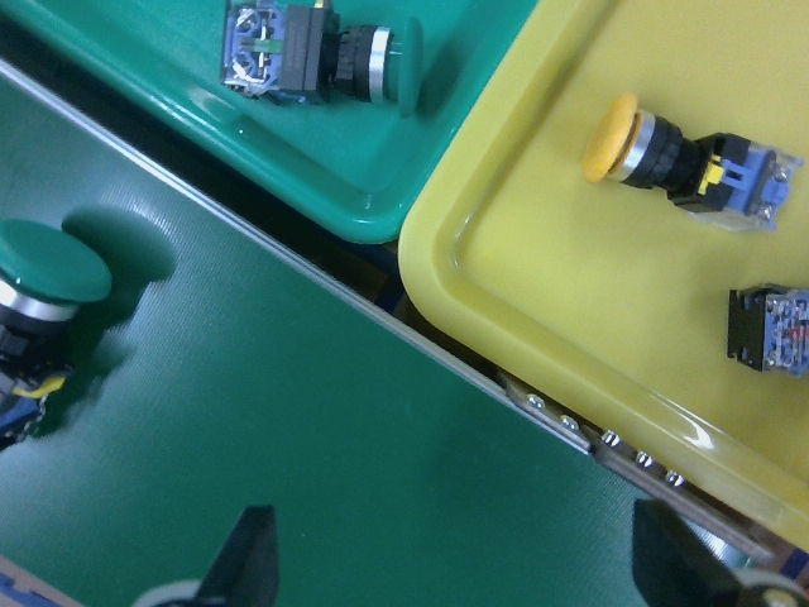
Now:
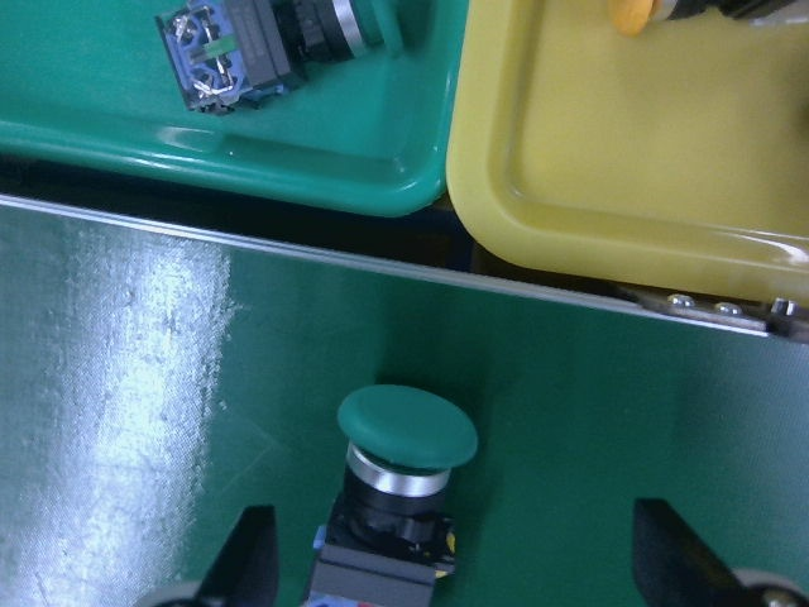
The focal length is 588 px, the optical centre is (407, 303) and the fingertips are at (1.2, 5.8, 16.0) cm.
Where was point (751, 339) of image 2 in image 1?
[573, 452]
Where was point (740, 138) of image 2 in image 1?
[645, 297]
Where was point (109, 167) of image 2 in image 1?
[133, 98]
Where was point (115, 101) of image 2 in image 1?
[166, 46]
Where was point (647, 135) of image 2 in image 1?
[575, 264]
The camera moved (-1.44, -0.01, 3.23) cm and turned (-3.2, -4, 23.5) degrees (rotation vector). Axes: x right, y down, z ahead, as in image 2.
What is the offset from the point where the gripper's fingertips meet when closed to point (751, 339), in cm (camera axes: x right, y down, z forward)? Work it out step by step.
Same point in image 1: (573, 452)
Lens distortion: small
Without the rotation = (573, 452) rotated by (3.2, 4, -23.5) degrees = (656, 334)
Parallax in x = 656 - 751 = -95 px
Pixels from centre = 656 - 407 = 249 px
Depth = (focal length * move right - pixels from centre * move ahead) / parallax = (588 * (-1.44) - 249 * 3.23) / (-95) = (-846.72 - 804.27) / (-95) = -1650.99 / (-95) = 17.4 cm
Right of the camera = (x - centre x) * depth / focal length = (751 - 407) * 17.4 / 588 = 10.2 cm
Down from the camera = (y - centre y) * depth / focal length = (339 - 303) * 17.4 / 588 = 1.1 cm
Offset = (right, down, depth) - fingertips = (10.2, 1.1, 17.4) - (1.2, 5.8, 16.0) = (9.0, -4.7, 1.4) cm
Between the fingers? no
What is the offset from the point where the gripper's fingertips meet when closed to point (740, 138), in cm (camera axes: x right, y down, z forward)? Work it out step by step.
Same point in image 1: (645, 297)
Lens distortion: small
Without the rotation = (645, 297) rotated by (3.2, 4, -23.5) degrees = (665, 158)
Parallax in x = 665 - 740 = -75 px
Pixels from centre = 665 - 407 = 258 px
Depth = (focal length * move right - pixels from centre * move ahead) / parallax = (588 * (-1.44) - 258 * 3.23) / (-75) = (-846.72 - 833.34) / (-75) = -1680.06 / (-75) = 22.4 cm
Right of the camera = (x - centre x) * depth / focal length = (740 - 407) * 22.4 / 588 = 12.7 cm
Down from the camera = (y - centre y) * depth / focal length = (138 - 303) * 22.4 / 588 = -6.3 cm
Offset = (right, down, depth) - fingertips = (12.7, -6.3, 22.4) - (1.2, 5.8, 16.0) = (11.5, -12.1, 6.4) cm
Between the fingers? no
